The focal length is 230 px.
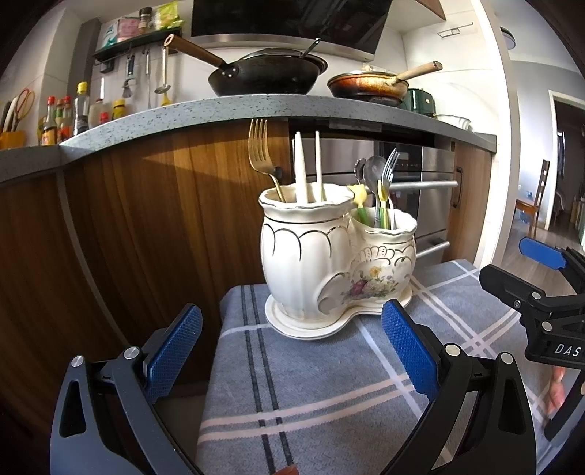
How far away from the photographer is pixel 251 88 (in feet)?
1.661

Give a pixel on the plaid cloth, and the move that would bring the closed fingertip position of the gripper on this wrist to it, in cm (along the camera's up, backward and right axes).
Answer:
[329,383], offset (-9.8, -4.8, 3.4)

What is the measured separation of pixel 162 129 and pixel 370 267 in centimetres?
35.6

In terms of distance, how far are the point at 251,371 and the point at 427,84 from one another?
150.3 cm

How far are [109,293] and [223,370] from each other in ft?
1.200

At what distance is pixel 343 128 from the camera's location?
0.539m

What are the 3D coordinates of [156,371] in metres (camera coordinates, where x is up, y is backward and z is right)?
(-0.047, -0.060, -0.049)

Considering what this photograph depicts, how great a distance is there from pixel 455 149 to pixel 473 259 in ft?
2.221

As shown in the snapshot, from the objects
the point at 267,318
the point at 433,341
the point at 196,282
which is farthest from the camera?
the point at 196,282

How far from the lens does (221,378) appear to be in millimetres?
185

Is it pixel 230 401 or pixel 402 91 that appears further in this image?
pixel 402 91

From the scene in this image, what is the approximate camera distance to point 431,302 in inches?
10.36

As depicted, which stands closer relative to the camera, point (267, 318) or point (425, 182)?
point (267, 318)

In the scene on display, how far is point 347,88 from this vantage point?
646 millimetres

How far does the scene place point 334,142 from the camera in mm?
429

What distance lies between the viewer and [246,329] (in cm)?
25.0

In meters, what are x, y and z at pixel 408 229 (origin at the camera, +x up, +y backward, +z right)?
(0.012, -0.202, 0.115)

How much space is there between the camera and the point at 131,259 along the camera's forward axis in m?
0.360
